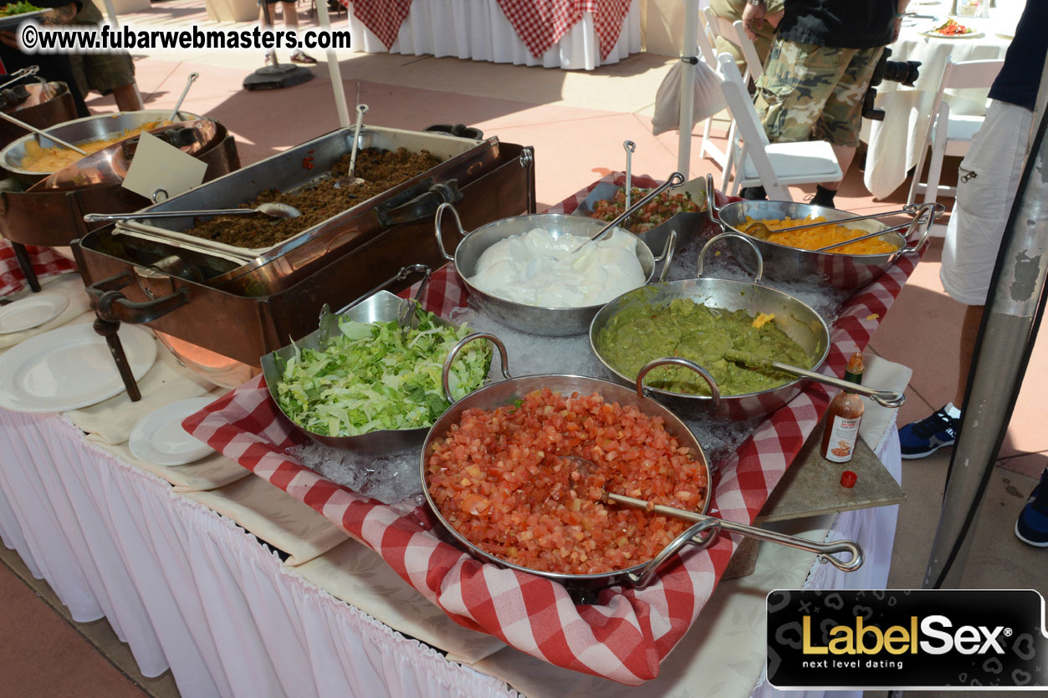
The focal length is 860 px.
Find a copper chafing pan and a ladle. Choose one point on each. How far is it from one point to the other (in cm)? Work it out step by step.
Copper chafing pan: at (284, 298), depth ≈ 108.5 cm
Ladle: at (733, 525), depth ≈ 81.3 cm
Gap across the image ≈ 54.9 cm
Depth gap = 108.5 - 81.3 = 27.2 cm
Total distance = √(gap across the image² + depth gap²) = √(54.9² + 27.2²) = 61.3 cm
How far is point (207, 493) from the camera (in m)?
1.04
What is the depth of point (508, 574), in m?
0.81
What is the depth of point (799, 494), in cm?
95.0
